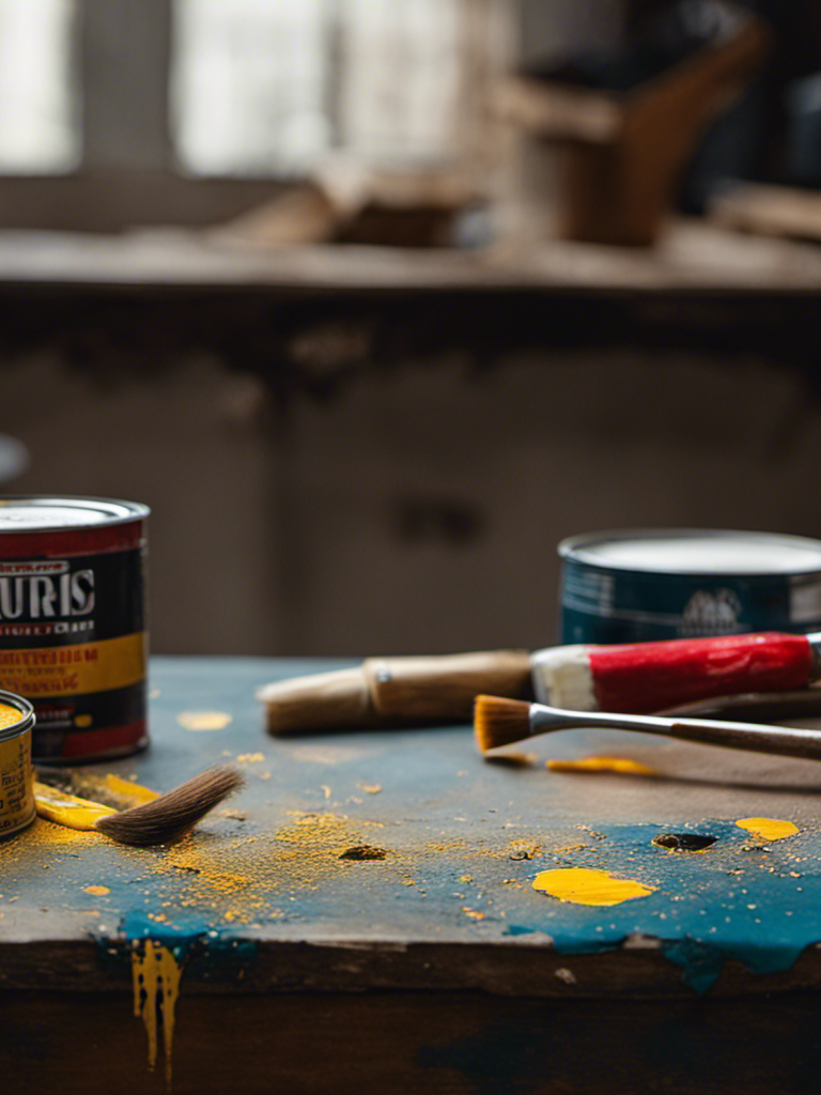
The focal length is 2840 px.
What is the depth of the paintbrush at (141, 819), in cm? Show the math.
Edge pixels: (35, 803), (243, 784)
True size across the line of sight ≈ 6.7 cm
Apparent size = √((243 - 35)² + (803 - 784)²) = 209 px
Distance from the camera = focal length · true size / apparent size = 2840 · 6.7 / 209 = 91.0 cm
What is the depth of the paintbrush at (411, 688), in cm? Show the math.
Edge pixels: (259, 700), (531, 677)
True size across the line of sight ≈ 9.9 cm
Apparent size = √((531 - 259)² + (700 - 677)²) = 273 px
Distance from the camera = focal length · true size / apparent size = 2840 · 9.9 / 273 = 103.0 cm
